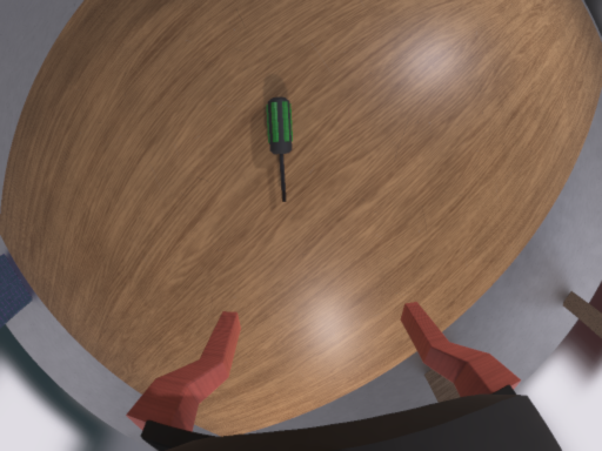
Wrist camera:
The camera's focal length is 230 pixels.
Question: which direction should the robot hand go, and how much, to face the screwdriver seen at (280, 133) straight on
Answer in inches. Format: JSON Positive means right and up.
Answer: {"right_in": -0.9, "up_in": 3.0}

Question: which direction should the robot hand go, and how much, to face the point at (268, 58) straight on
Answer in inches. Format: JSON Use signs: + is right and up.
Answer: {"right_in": -1.3, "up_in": 5.9}

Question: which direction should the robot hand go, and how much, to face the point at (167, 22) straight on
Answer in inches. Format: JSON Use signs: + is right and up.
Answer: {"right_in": -5.6, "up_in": 8.4}

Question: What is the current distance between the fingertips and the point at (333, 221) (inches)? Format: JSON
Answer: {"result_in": 5.5}

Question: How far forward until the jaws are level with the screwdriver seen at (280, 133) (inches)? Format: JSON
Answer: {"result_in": 4.6}

